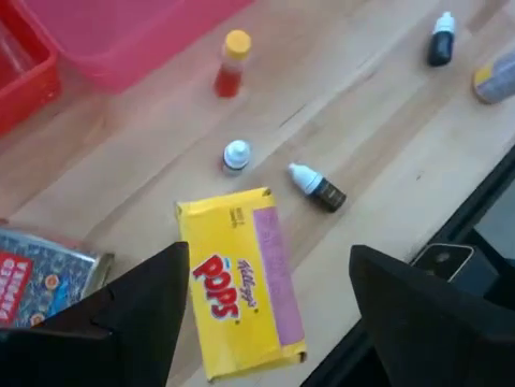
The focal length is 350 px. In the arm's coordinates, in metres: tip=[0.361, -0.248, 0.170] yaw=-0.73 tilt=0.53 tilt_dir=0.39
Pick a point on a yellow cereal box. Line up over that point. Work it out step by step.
Yellow cereal box: at (249, 323)
Going straight down, the gripper lands at: (248, 254)
Gap right in the image ~ 0.000 m
Gap up in the image ~ -0.025 m
Image right, in the arm's axes = (cos(yaw), sin(yaw)) = (cos(-0.73), sin(-0.73)) = (0.745, -0.667)
Image up, in the arm's axes = (-sin(yaw), cos(yaw)) = (0.667, 0.745)
Move = gap right * image right + gap up * image up = 0.000 * (0.745, -0.667) + (-0.025) * (0.667, 0.745) = (-0.017, -0.019) m
Goal = tip + move = (0.361, -0.248) + (-0.017, -0.019) = (0.344, -0.267) m
Length of the move = sqrt((-0.017)**2 + (-0.019)**2) = 0.025 m
Lined up before moving (within 0.02 m)? 0.025 >= 0.02, so no
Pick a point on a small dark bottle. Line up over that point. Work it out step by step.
Small dark bottle: at (440, 54)
Going straight down, the gripper lands at: (248, 254)
Gap right in the image ~ 0.196 m
Gap up in the image ~ 0.161 m
Image right, in the arm's axes = (cos(yaw), sin(yaw)) = (cos(-0.73), sin(-0.73)) = (0.745, -0.667)
Image up, in the arm's axes = (-sin(yaw), cos(yaw)) = (0.667, 0.745)
Move = gap right * image right + gap up * image up = 0.196 * (0.745, -0.667) + 0.161 * (0.667, 0.745) = (0.253, -0.011) m
Goal = tip + move = (0.361, -0.248) + (0.253, -0.011) = (0.614, -0.259) m
Length of the move = sqrt(0.253**2 + (-0.011)**2) = 0.253 m
Lined up before moving (within 0.02 m)? 0.253 >= 0.02, so no
